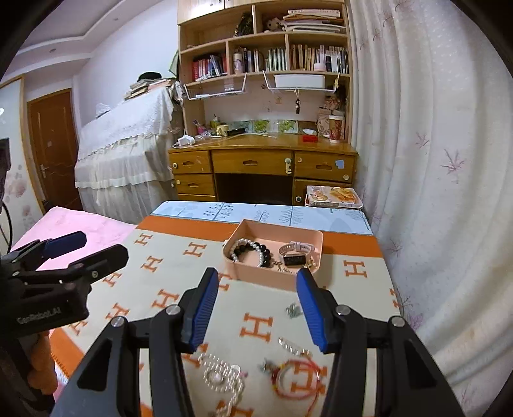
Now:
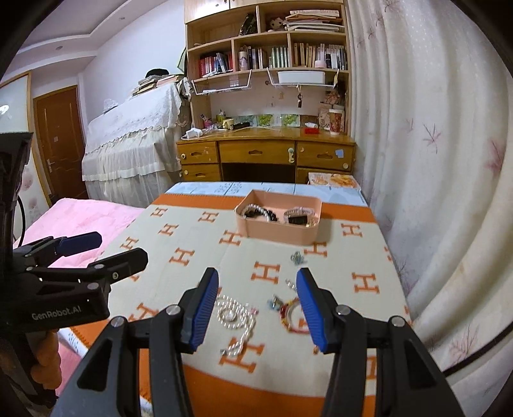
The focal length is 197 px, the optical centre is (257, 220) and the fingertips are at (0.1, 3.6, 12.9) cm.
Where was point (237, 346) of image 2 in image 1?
[225, 410]
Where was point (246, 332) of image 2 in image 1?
[234, 397]
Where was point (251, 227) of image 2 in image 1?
[241, 271]
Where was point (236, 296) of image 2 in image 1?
[224, 355]
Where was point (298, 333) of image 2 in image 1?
[290, 399]
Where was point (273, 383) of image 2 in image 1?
out of view
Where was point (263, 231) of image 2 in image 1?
[255, 275]
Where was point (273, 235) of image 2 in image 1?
[266, 280]
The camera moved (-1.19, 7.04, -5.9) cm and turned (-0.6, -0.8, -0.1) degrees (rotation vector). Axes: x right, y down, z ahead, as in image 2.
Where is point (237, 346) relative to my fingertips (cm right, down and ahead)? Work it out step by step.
In image 1: (225, 410)
Lens distortion: too large to triangulate
Estimated depth ≈ 21.8 cm
Right of the camera ≈ -2.6 cm
Down from the camera ≈ 16.4 cm
Offset = (right, down, depth) - fingertips = (-2.6, 16.4, 21.8) - (0.1, 3.6, 12.9) = (-2.7, 12.8, 8.9) cm
Between the fingers? no
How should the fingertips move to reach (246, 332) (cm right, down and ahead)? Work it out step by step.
In image 1: (234, 397)
Lens distortion: too large to triangulate
Estimated depth ≈ 23.4 cm
Right of the camera ≈ -1.5 cm
Down from the camera ≈ 15.1 cm
Offset = (right, down, depth) - fingertips = (-1.5, 15.1, 23.4) - (0.1, 3.6, 12.9) = (-1.6, 11.5, 10.5) cm
Between the fingers? no
